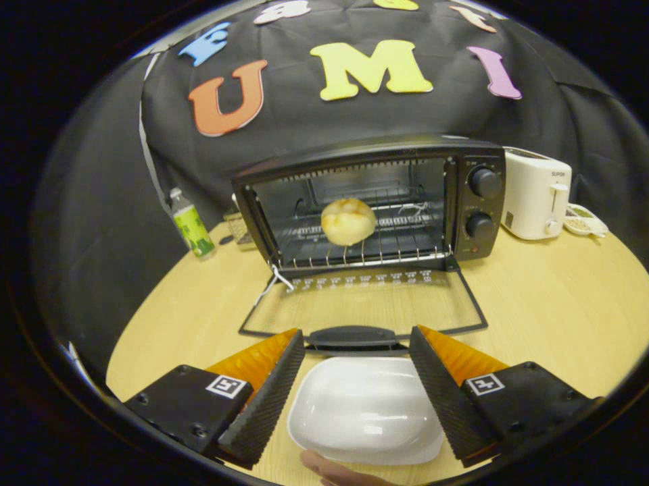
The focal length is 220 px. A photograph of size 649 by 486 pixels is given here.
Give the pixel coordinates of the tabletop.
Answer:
(560, 317)

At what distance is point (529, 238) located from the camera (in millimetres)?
259

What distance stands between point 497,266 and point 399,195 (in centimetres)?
24.1

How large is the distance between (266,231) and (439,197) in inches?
9.24

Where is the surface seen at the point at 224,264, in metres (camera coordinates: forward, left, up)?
(0.453, 0.222, -0.052)

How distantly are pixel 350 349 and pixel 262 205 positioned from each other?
0.23 metres

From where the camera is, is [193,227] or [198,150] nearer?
[193,227]

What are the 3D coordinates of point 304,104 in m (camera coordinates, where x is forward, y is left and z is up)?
(0.530, 0.077, 0.466)

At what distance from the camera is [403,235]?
1.033 feet

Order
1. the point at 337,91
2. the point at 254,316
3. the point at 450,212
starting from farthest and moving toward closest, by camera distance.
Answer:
the point at 337,91 → the point at 254,316 → the point at 450,212

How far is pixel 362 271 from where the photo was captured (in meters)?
0.33

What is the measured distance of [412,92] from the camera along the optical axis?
0.46m

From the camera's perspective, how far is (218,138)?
1.946 feet

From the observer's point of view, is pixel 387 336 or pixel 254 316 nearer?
pixel 387 336

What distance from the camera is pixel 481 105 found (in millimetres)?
422

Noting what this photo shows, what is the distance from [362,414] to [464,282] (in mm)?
222

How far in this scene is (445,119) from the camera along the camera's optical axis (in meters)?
0.48

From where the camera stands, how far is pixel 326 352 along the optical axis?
193 mm
